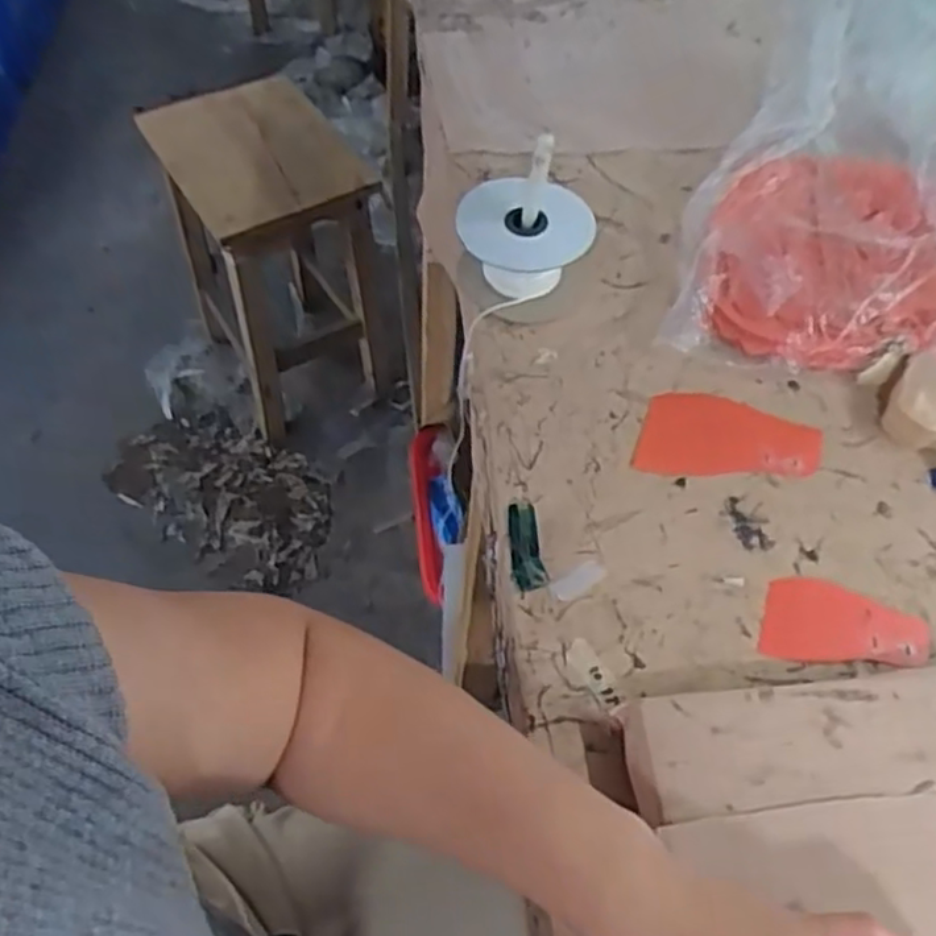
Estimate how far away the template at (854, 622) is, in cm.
47.4
